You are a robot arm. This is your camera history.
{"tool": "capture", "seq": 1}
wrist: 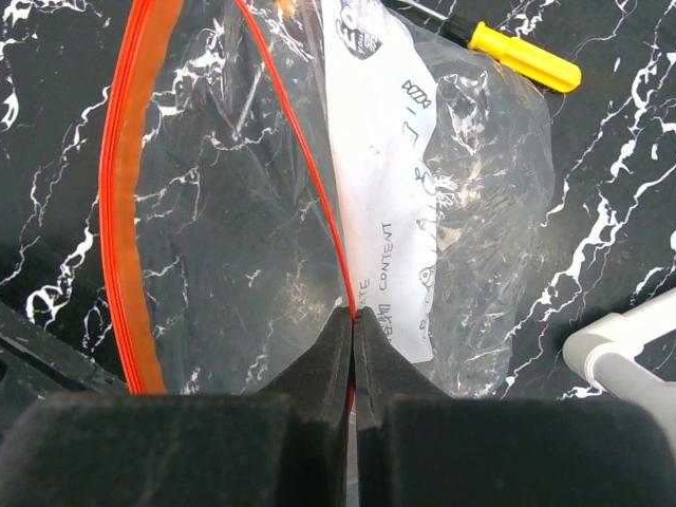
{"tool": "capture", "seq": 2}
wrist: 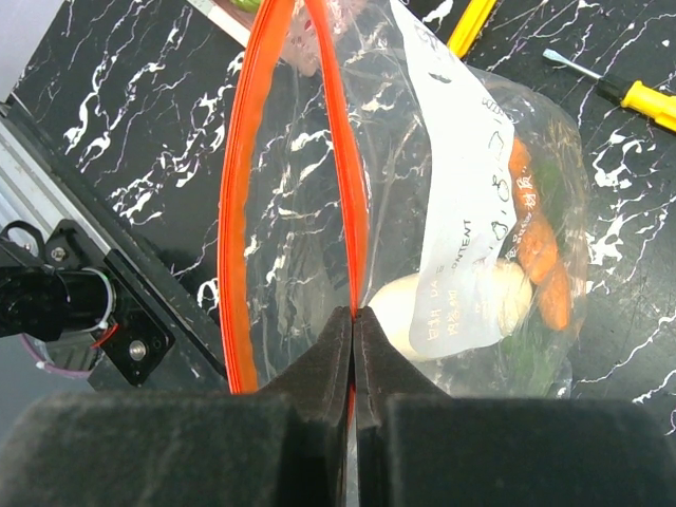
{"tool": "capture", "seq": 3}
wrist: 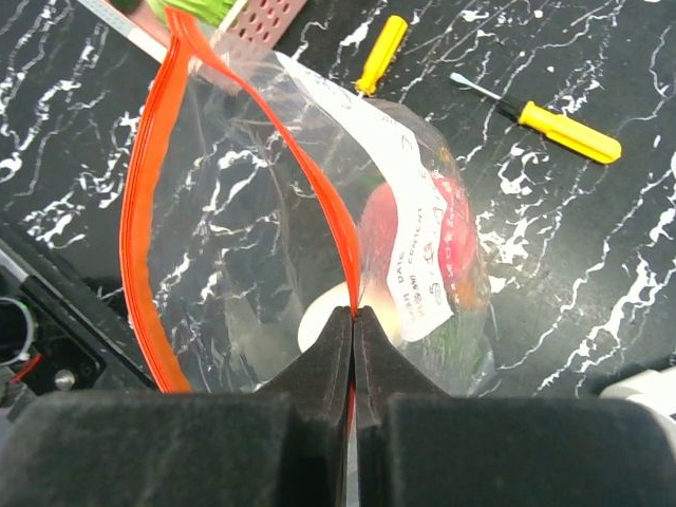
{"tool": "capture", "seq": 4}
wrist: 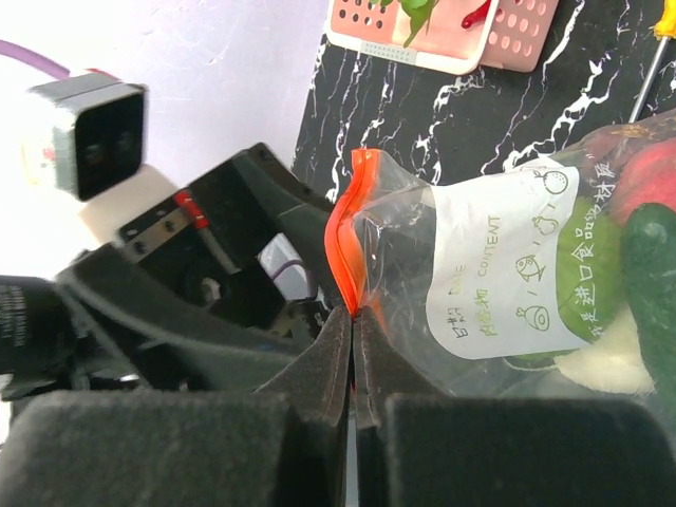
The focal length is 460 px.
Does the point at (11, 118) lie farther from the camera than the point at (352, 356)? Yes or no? yes
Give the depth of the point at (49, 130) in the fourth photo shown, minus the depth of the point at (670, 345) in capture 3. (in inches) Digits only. -6.4
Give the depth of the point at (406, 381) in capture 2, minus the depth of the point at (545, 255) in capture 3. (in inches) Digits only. -11.1
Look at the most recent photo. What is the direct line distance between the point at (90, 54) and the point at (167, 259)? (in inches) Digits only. 17.8
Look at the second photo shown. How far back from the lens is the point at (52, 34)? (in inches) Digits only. 21.4
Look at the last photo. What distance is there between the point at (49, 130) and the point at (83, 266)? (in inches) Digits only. 2.5
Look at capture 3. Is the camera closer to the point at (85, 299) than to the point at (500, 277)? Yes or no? no
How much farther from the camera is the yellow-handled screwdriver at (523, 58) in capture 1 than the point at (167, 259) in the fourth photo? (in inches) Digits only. 4.0
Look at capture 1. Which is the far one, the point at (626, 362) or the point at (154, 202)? point at (154, 202)
